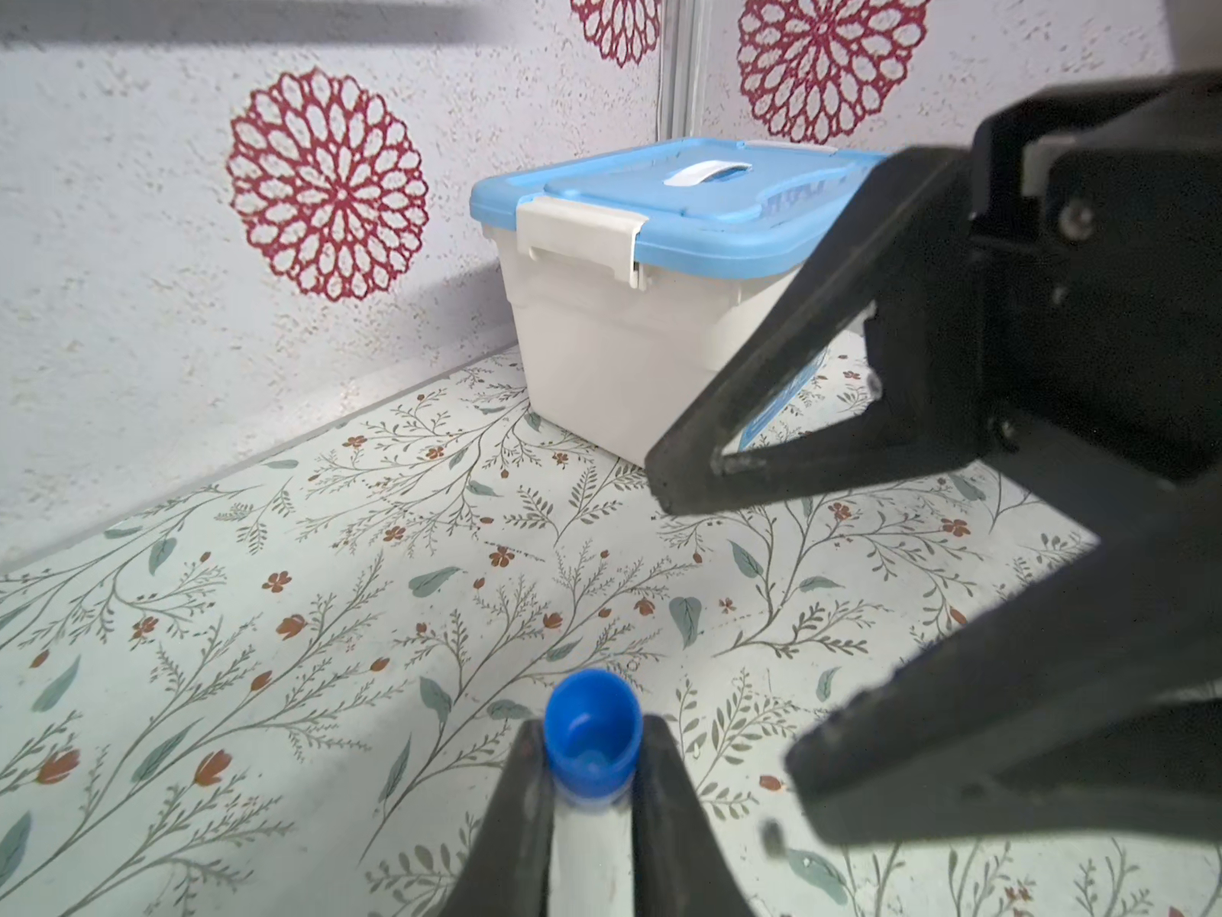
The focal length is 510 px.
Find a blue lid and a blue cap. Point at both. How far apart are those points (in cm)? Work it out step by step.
Blue lid: pixel (757, 231), depth ≈ 26.3 cm
Blue cap: pixel (593, 711), depth ≈ 8.6 cm
Gap in the image plane ≈ 16.9 cm
Depth gap = 26.3 − 8.6 = 17.7 cm
Total distance = √(gap in the image plane² + depth gap²) = √(16.9² + 17.7²) = 24.5 cm
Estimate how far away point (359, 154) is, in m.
0.450
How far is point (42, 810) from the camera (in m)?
0.230
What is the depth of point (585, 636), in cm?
29.5
